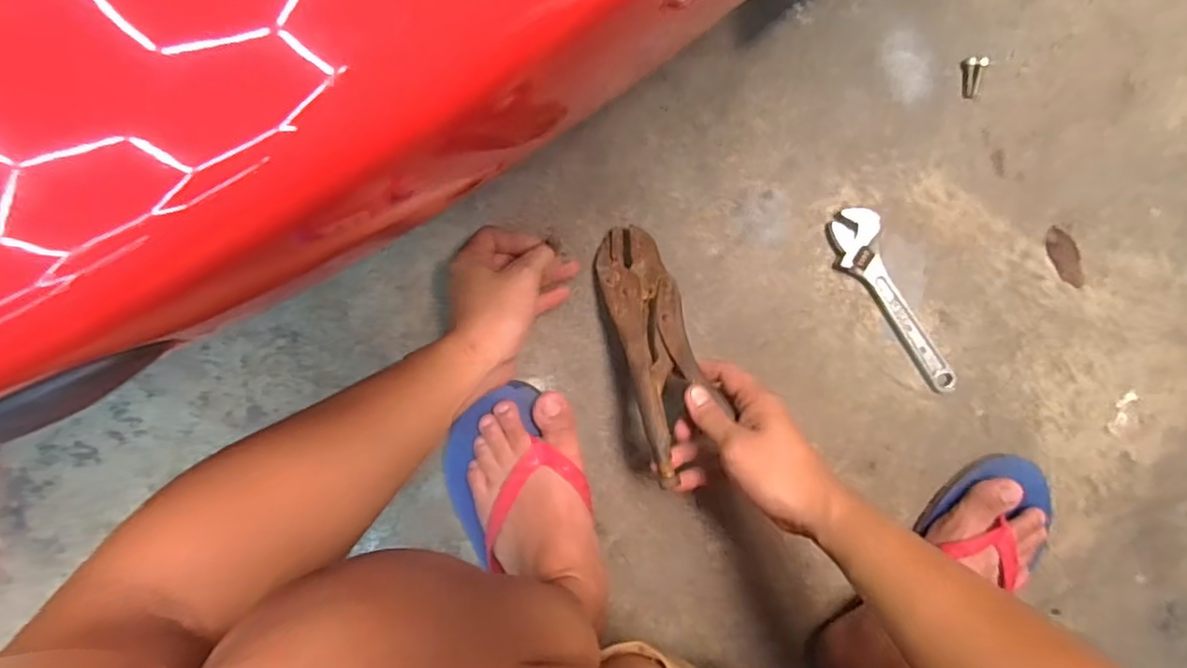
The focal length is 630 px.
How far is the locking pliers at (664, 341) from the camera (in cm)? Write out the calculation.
Opposite edges: (602, 241), (676, 480)
Real size across the view ≈ 21.0 cm
Size in the image = √((676 - 602)² + (480 - 241)²) = 250 px
Distance = focal length · real size / size in the image = 630 · 21.0 / 250 = 52.9 cm
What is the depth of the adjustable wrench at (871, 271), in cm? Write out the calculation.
Opposite edges: (846, 207), (935, 392)
Real size across the view ≈ 18.7 cm
Size in the image = √((935 - 846)² + (392 - 207)²) = 205 px
Distance = focal length · real size / size in the image = 630 · 18.7 / 205 = 57.5 cm
